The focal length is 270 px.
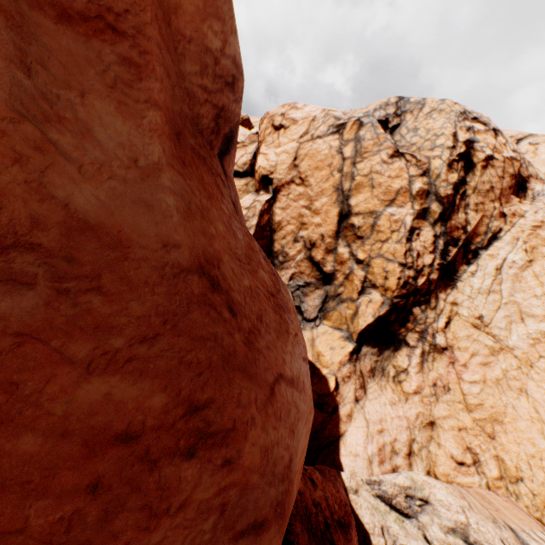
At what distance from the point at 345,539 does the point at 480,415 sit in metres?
11.4

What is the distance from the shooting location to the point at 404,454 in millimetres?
14391

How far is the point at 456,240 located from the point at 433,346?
6.87 metres

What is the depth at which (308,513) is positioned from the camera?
30.0ft

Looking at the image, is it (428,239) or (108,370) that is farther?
(428,239)

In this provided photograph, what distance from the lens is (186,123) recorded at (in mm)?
2369

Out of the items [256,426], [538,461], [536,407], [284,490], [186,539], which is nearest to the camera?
[186,539]

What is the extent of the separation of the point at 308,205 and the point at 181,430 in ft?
63.3

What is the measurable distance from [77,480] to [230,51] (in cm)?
333

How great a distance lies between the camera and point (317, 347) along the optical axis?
1775 cm

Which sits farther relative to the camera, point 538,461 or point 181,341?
point 538,461

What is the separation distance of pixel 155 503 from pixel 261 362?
45.9 inches

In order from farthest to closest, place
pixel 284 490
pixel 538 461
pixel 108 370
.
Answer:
pixel 538 461
pixel 284 490
pixel 108 370

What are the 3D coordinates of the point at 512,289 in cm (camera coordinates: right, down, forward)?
(1538, 112, 1748)

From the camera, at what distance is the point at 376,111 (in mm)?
19297

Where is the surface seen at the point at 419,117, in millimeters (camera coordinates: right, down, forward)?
(10065, -10590, 18672)

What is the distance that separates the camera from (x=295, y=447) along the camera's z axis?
112 inches

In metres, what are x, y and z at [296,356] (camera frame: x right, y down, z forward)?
(0.31, 1.08, 3.51)

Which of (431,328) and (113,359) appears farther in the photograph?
(431,328)

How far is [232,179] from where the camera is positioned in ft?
12.8

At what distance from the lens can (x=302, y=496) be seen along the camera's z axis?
948 centimetres

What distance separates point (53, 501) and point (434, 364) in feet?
63.8

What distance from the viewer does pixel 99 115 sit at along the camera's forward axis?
4.91 ft
